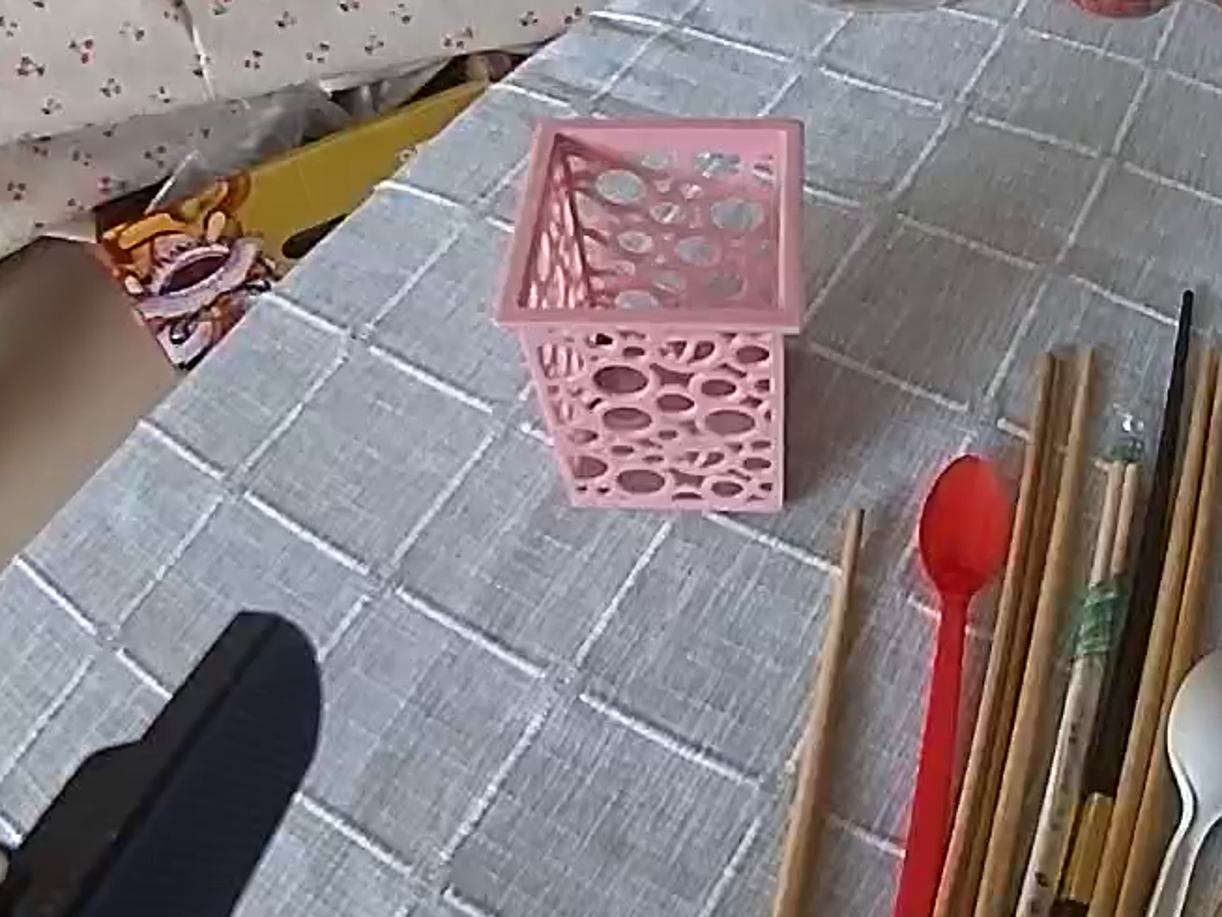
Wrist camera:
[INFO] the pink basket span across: 0.076m
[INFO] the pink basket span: 0.118m
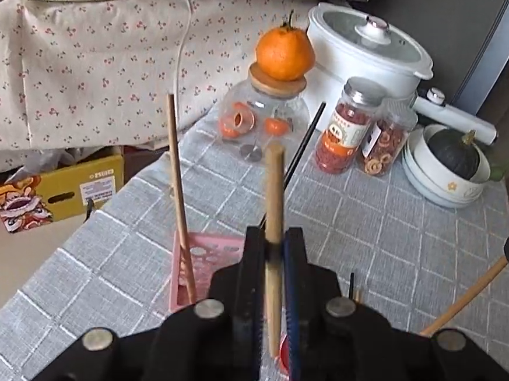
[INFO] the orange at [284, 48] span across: 0.073m
